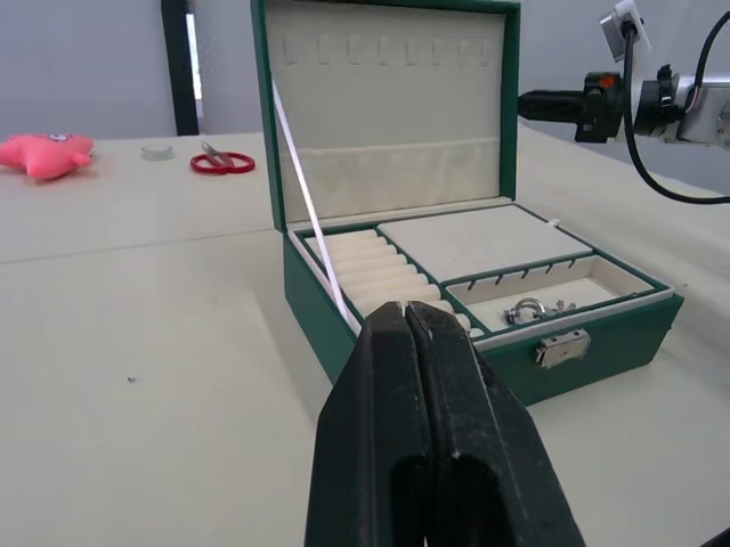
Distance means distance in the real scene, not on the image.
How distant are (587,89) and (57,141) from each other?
0.61 m

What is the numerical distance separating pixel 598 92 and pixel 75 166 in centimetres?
59.6

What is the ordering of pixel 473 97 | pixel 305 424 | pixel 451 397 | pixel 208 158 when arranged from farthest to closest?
pixel 208 158 → pixel 473 97 → pixel 305 424 → pixel 451 397

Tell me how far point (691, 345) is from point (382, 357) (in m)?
0.37

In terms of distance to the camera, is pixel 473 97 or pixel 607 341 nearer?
pixel 607 341

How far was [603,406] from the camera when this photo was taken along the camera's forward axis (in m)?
0.28

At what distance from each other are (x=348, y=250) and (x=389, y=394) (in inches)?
10.65

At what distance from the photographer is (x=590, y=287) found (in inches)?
13.20

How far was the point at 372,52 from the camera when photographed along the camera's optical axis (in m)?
0.35

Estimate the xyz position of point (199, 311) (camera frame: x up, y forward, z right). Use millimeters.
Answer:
(-30, 344, -125)

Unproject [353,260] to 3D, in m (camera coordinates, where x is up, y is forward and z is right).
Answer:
(0.008, 0.318, -0.007)

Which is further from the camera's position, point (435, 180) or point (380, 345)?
point (435, 180)

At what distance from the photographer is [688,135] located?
371 mm

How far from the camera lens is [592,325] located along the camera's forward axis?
0.860 feet

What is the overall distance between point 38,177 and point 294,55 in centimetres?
39.9

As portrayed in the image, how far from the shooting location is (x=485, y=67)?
39.9cm

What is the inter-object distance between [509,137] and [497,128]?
0.01 m

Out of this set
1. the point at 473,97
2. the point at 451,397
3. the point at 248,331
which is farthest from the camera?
the point at 473,97

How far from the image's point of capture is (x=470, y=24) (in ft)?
1.25

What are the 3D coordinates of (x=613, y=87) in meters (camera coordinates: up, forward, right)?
(0.160, 0.387, 0.217)

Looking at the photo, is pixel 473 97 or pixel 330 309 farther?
pixel 473 97

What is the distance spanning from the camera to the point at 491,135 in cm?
42.1

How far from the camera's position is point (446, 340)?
0.07 meters
